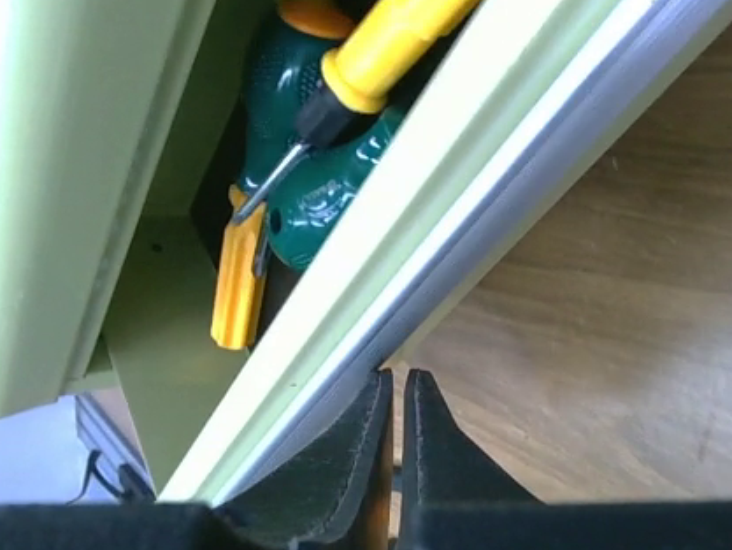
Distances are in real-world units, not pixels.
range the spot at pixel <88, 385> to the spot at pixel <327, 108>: 6 inches
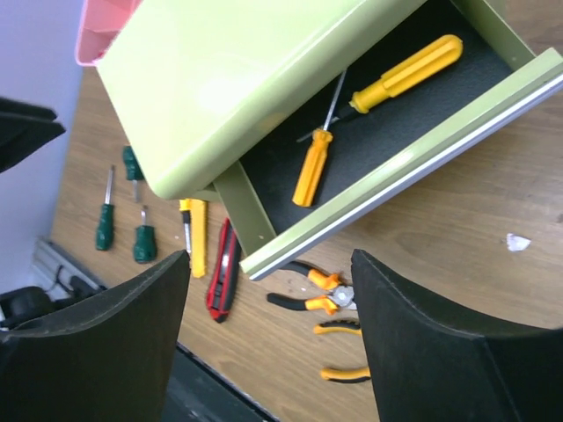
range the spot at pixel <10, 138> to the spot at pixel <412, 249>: 17 inches
